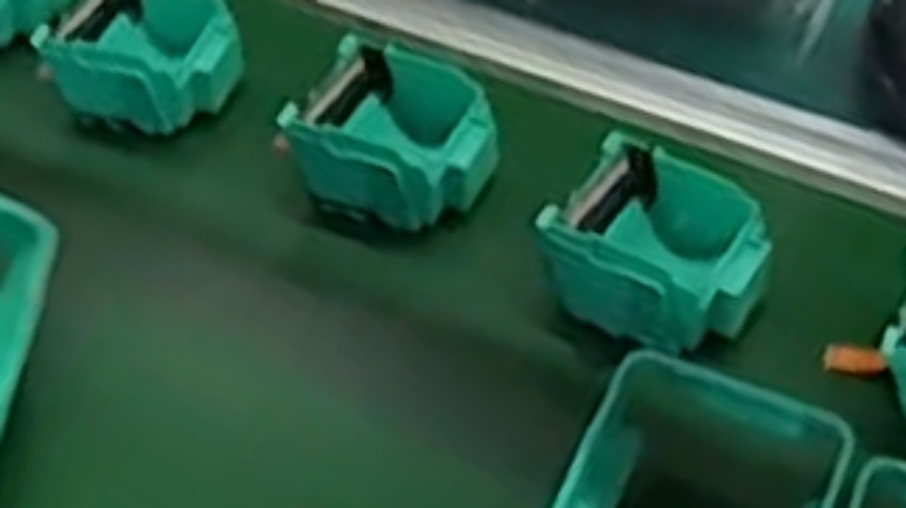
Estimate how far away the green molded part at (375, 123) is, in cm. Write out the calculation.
Edge pixels: (286, 103), (495, 172)
True size ≈ 9.7 cm
Apparent size = √((495 - 286)² + (172 - 103)²) = 220 px
Focal length ≈ 1630 px
Depth = focal length × true size / apparent size = 1630 × 9.7 / 220 = 71.9 cm
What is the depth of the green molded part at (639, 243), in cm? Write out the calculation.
Edge pixels: (544, 207), (757, 305)
True size ≈ 9.6 cm
Apparent size = √((757 - 544)² + (305 - 207)²) = 234 px
Depth = focal length × true size / apparent size = 1630 × 9.6 / 234 = 66.9 cm
